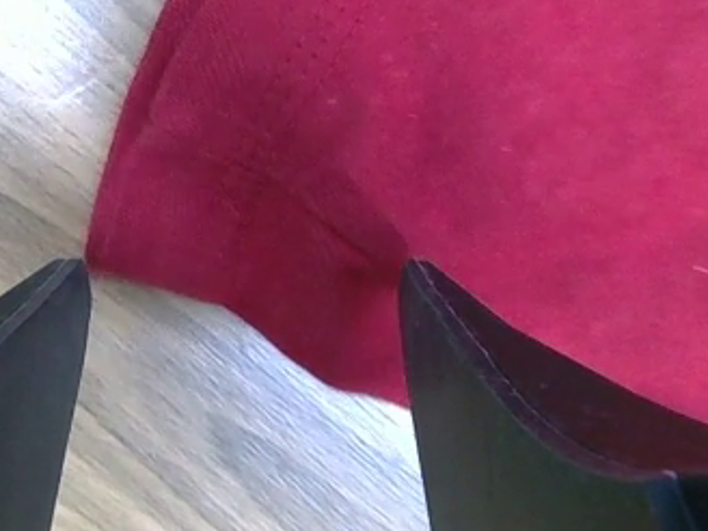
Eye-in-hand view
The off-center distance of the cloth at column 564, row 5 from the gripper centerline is 5.8 cm right.
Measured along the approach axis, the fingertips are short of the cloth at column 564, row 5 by 3.8 cm.
